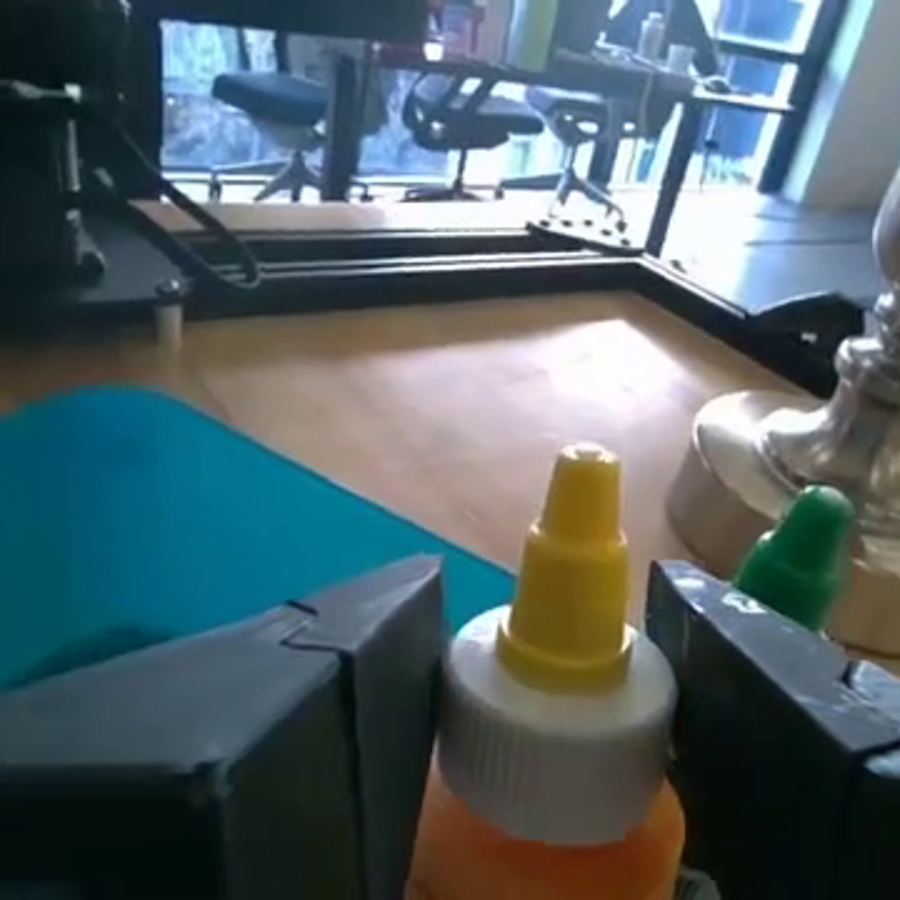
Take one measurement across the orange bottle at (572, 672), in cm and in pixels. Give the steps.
True size ≈ 2.6 cm
Edge pixels: (443, 672), (671, 672)
Apparent size = 671 - 443 = 228 px
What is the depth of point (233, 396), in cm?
33.4
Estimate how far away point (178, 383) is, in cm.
33.5
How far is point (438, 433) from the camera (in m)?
0.34
